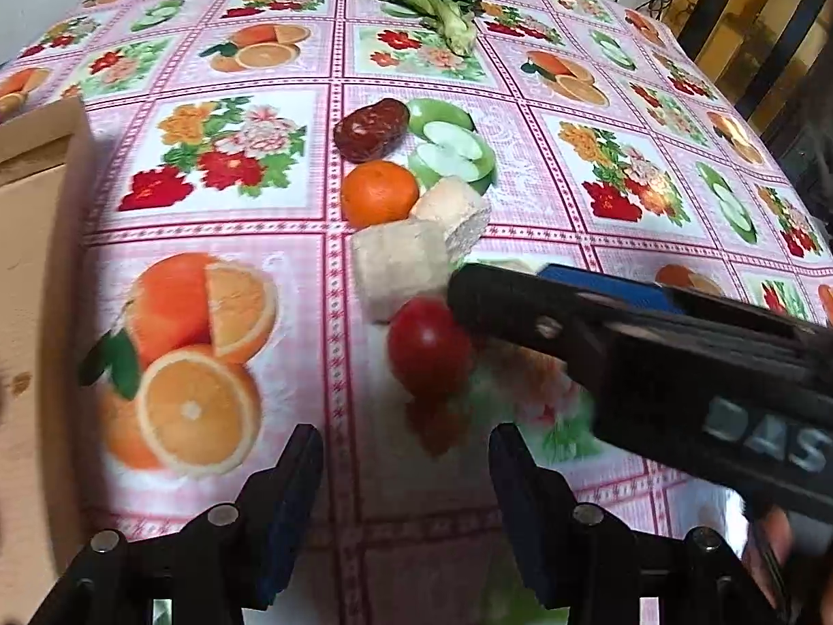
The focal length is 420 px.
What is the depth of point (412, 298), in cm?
13.2
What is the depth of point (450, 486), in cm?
13.2
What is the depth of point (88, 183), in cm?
15.6
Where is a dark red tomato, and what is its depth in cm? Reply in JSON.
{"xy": [431, 360], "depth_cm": 12.6}
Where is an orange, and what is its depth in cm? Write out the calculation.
Position in the image: (378, 191)
Endpoints: (341, 200), (417, 183)
Size in the image = √((417 - 341)² + (200 - 183)²) = 78 px
True size ≈ 3.1 cm
Depth = focal length × true size / size in the image = 420 × 3.1 / 78 = 16.7 cm
